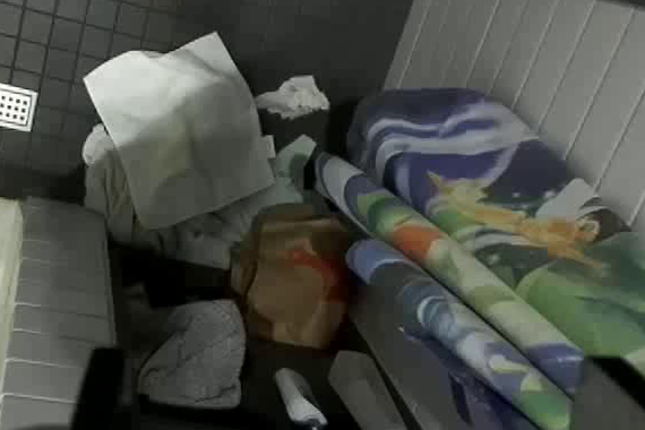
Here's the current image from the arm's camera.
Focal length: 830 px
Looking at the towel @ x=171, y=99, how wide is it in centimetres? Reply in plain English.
Roughly 26 cm.
